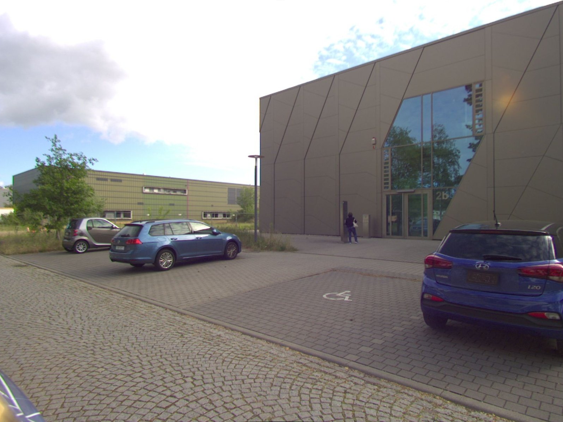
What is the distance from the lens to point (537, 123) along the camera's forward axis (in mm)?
14890

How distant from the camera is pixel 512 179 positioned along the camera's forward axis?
15.5 meters

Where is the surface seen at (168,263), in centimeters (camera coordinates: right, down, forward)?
(-337, 151, 1051)

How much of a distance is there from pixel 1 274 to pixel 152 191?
231ft

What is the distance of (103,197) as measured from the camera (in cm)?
6930

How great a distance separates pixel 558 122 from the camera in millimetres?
14403

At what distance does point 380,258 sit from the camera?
39.2 feet

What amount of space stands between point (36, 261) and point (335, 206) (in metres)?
15.2

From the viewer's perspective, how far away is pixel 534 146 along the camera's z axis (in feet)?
49.0

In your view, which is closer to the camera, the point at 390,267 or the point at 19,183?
the point at 390,267

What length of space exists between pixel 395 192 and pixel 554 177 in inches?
270

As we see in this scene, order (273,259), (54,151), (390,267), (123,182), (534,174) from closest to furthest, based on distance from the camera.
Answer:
(390,267) → (273,259) → (534,174) → (54,151) → (123,182)

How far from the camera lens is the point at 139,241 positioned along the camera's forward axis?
9.83 meters

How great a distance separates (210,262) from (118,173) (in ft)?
222

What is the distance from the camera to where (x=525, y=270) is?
385 cm

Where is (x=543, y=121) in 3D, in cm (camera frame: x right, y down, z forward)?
(1107, -366, 1474)

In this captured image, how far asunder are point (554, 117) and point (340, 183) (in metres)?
10.6

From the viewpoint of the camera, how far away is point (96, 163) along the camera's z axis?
62.9 ft

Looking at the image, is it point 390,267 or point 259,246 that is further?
point 259,246

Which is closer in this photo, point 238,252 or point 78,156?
point 238,252

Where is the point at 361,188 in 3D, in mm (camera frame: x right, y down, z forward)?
(4672, -1253, 20337)

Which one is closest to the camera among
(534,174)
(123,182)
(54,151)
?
(534,174)

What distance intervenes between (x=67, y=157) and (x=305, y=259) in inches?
589
